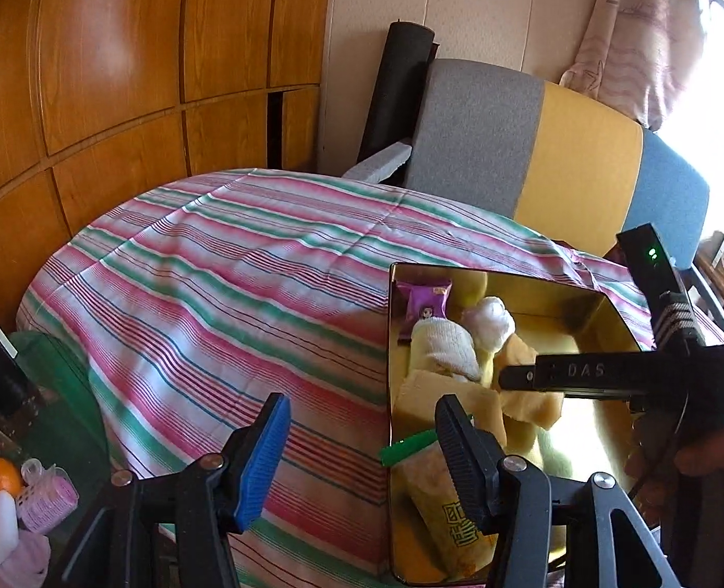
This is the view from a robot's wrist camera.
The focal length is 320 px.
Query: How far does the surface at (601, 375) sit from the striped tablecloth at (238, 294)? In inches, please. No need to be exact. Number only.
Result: 13
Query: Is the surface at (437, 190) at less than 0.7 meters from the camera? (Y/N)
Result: N
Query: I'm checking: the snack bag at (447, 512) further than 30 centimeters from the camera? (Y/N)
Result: N
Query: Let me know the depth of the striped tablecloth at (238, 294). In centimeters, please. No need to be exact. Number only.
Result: 34
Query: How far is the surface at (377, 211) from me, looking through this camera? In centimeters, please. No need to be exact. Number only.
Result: 52
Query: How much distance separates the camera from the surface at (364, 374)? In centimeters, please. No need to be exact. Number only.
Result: 27
